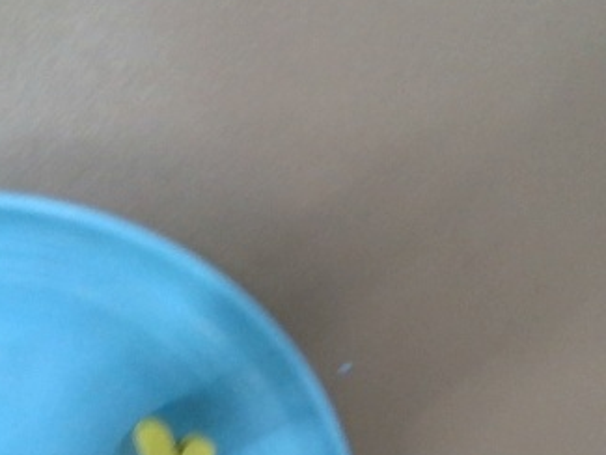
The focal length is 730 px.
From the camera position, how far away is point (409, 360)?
21.9 centimetres

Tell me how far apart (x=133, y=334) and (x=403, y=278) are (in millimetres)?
82

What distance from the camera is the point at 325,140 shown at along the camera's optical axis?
0.21 metres

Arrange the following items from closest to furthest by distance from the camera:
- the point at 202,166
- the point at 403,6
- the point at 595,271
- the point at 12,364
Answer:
the point at 12,364
the point at 202,166
the point at 403,6
the point at 595,271

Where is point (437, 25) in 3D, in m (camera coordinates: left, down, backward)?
(-0.037, -0.057, -0.221)

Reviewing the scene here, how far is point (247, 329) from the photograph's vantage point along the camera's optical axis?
17.8 cm

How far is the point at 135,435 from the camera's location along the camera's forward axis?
0.18 m

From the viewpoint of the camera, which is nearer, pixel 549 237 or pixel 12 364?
pixel 12 364

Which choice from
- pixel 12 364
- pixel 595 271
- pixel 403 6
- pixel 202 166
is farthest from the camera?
pixel 595 271

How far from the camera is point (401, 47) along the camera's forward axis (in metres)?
0.22

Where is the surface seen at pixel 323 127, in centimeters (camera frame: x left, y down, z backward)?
(-0.5, -2.7, -20.9)

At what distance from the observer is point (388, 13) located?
21.6 centimetres

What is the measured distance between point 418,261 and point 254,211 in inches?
2.06

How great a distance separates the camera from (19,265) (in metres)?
0.17

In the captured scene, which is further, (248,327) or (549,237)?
(549,237)

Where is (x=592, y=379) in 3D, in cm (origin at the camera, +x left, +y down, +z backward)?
(-9.1, 4.9, -24.2)

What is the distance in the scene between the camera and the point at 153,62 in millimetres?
192

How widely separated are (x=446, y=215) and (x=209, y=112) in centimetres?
7.7

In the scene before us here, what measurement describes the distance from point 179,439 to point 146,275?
48mm

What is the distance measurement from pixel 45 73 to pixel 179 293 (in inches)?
2.60

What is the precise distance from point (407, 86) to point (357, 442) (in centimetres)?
10.4

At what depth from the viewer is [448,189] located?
22.3 centimetres
